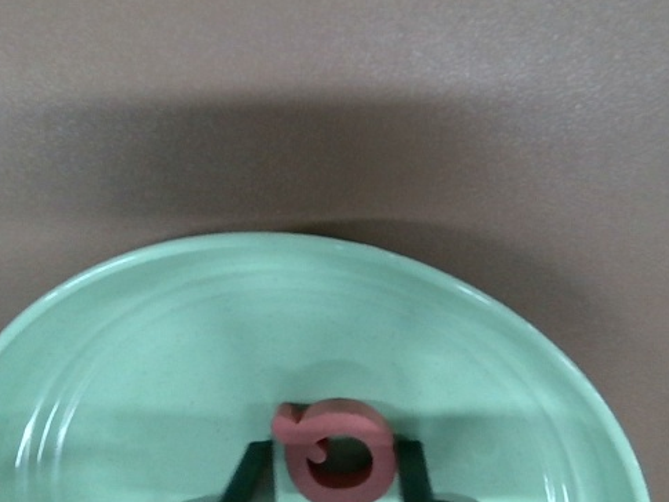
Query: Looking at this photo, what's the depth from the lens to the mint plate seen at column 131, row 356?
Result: 15 cm
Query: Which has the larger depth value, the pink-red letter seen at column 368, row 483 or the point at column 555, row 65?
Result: The pink-red letter seen at column 368, row 483
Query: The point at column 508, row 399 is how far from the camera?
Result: 14 cm
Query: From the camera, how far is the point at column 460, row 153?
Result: 13 cm
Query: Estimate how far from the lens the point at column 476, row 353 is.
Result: 14 cm
